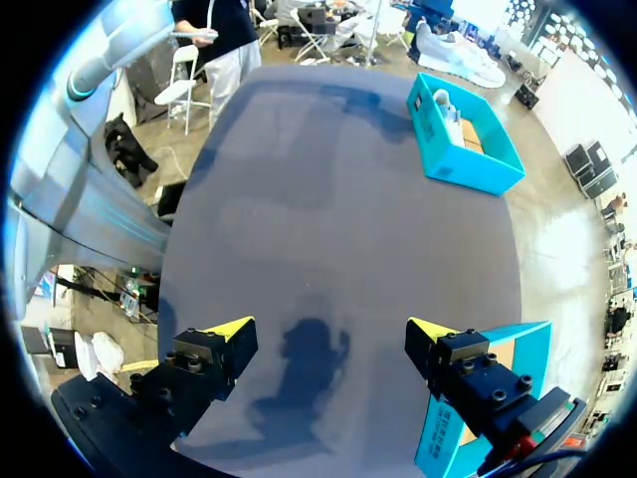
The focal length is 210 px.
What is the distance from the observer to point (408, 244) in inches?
17.43

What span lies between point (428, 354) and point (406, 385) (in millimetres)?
378

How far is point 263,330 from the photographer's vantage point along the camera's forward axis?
37.1cm

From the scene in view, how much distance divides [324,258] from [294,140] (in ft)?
1.077

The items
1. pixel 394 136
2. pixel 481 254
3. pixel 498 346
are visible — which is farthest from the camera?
pixel 394 136

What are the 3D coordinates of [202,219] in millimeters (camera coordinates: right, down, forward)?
(-308, -60, 426)

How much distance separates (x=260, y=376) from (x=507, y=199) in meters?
0.871

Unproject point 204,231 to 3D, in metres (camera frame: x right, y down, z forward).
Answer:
(-0.295, -0.031, 0.418)

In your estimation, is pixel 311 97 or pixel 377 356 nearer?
pixel 377 356

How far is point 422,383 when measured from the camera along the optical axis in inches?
13.95

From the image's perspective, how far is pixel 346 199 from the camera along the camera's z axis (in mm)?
463

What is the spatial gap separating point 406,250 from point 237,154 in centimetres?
48.9

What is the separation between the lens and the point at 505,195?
0.524 m

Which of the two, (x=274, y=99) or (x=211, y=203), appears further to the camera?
(x=274, y=99)

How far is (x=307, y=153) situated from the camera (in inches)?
19.46

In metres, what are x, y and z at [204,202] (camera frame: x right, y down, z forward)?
(-0.314, -0.104, 0.438)

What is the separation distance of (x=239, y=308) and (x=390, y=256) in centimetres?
33.1

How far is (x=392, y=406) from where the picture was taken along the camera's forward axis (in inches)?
13.26

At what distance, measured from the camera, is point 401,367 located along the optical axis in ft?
1.197

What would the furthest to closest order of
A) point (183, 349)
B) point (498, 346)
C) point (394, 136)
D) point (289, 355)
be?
point (394, 136) > point (289, 355) > point (498, 346) > point (183, 349)

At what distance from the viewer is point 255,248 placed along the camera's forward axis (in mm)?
417

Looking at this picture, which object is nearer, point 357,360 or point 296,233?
point 357,360

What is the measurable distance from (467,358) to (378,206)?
0.423 metres
